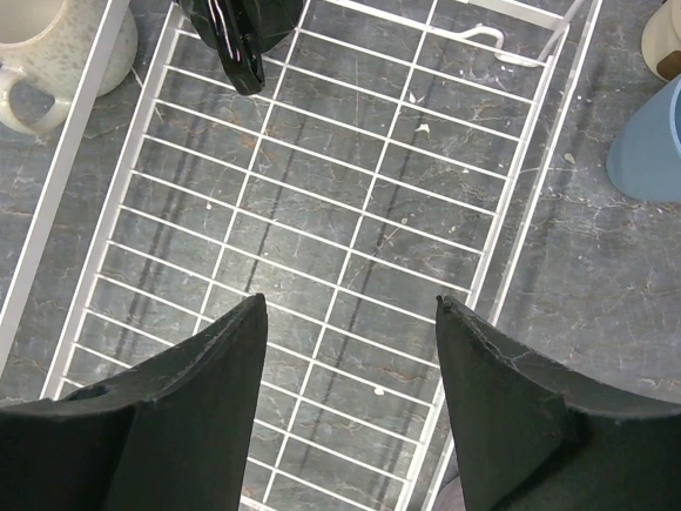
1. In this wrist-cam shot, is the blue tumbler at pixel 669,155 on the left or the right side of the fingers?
right
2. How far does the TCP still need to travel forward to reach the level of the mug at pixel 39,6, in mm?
approx. 296 mm
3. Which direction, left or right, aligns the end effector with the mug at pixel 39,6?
left
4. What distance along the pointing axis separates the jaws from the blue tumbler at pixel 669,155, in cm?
approx. 11.4 cm
